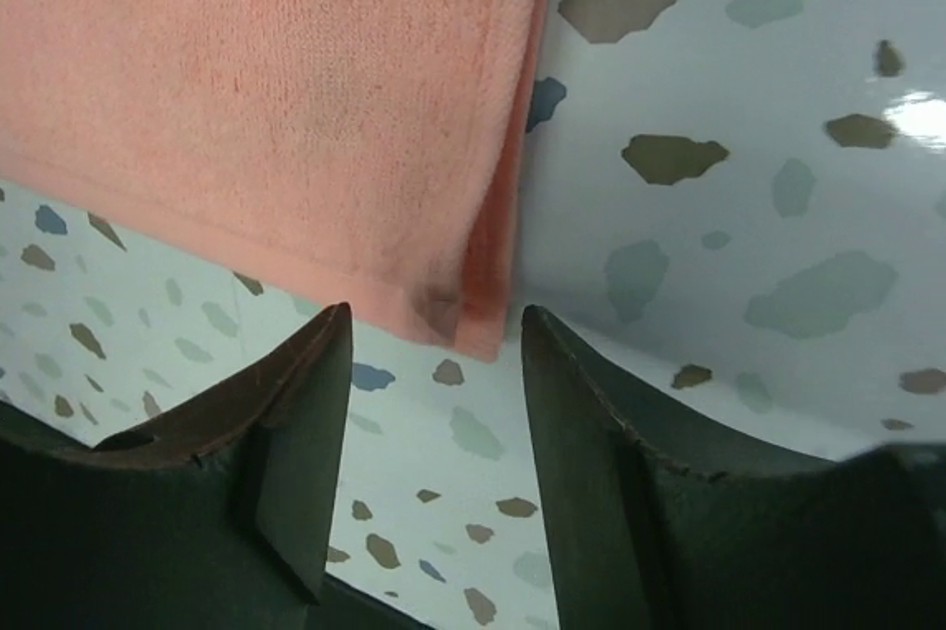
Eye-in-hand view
the pink towel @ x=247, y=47 depth value: 15.2 cm
L/R offset from the gripper to the pink towel: left by 4.4 cm
